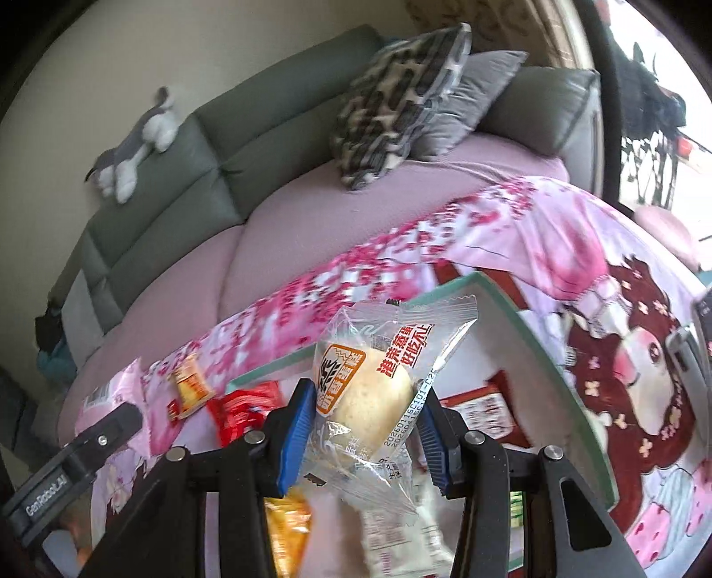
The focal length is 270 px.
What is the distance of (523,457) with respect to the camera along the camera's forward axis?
0.066 meters

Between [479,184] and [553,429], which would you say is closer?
[553,429]

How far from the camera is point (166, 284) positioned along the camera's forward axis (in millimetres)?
738

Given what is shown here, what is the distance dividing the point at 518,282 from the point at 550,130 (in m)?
0.408

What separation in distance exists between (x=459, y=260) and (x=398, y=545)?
0.279m

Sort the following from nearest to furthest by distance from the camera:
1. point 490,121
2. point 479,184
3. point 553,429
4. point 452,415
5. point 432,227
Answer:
point 452,415 < point 553,429 < point 432,227 < point 479,184 < point 490,121

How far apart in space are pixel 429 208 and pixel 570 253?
22.4cm

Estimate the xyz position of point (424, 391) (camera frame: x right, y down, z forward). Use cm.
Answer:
(2.4, 2.9, 9.8)

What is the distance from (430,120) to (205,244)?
0.784 metres

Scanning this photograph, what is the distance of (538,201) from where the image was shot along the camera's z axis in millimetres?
296

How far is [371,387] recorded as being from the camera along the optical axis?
0.097 metres

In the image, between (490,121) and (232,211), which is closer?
(490,121)

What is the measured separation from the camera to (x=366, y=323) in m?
0.118

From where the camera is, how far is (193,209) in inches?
31.59

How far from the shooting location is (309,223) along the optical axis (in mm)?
488

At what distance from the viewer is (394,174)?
0.468 metres

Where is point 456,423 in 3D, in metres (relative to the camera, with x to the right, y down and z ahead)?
(0.032, 0.037, 0.082)

